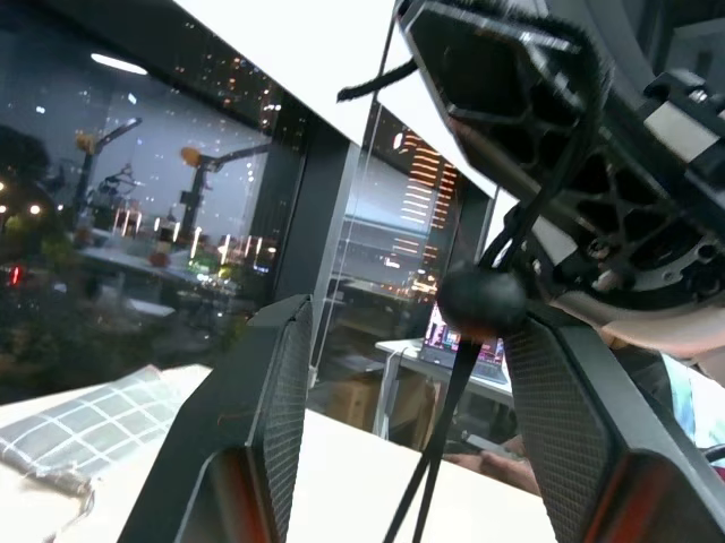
The distance from the camera to pixel (148, 373) comes out to 22 inches.
Of pixel (65, 411) and pixel (95, 514), the camera is farther from pixel (65, 411).
The estimated depth of pixel (672, 160) from the camera is 3 inches.
The z-distance from the camera to pixel (702, 234) is 4 inches.
As far as I can tell, pixel (510, 41) is 3 inches from the camera.
